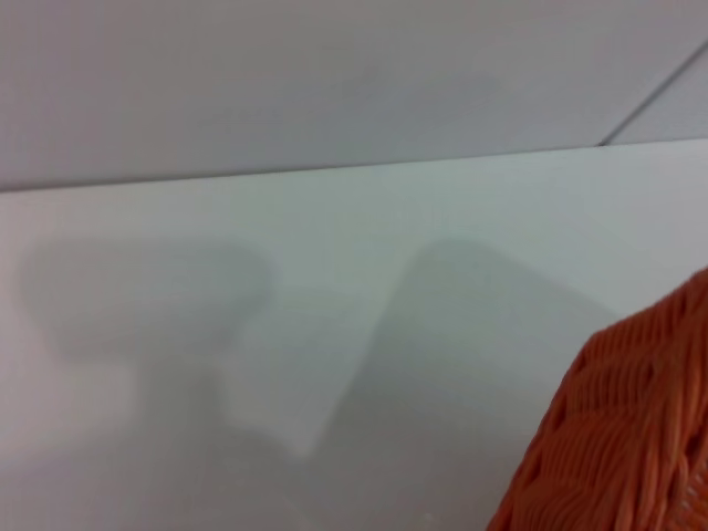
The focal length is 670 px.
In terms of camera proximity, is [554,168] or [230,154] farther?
[554,168]

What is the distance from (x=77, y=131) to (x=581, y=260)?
25.3 centimetres

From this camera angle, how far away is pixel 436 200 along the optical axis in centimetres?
35.5

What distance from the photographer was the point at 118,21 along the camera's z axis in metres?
0.218

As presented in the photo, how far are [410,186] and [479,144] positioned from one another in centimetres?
4.2

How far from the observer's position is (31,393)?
0.272m

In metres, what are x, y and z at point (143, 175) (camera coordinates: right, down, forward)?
(-0.093, -0.043, 0.309)

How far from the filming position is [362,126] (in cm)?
31.2

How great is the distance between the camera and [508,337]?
13.00 inches

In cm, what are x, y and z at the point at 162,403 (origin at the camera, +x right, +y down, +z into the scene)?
(-7.7, 5.6, 28.1)

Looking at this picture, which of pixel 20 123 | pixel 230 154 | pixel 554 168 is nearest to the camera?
pixel 20 123

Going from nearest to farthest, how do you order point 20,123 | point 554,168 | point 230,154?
1. point 20,123
2. point 230,154
3. point 554,168

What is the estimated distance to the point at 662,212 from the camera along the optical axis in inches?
15.16

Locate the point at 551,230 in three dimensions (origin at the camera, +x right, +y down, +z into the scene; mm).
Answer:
(110, -20, 363)

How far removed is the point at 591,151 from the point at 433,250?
0.124 m

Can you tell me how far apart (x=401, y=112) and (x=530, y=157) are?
0.352 feet

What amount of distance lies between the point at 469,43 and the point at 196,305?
0.161 m

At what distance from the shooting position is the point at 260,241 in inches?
12.72

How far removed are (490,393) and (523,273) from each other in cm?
6.9

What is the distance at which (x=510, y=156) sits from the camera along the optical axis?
0.378 metres

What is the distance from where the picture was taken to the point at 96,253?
0.303 meters

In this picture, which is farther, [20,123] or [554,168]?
[554,168]

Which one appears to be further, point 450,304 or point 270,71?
point 450,304
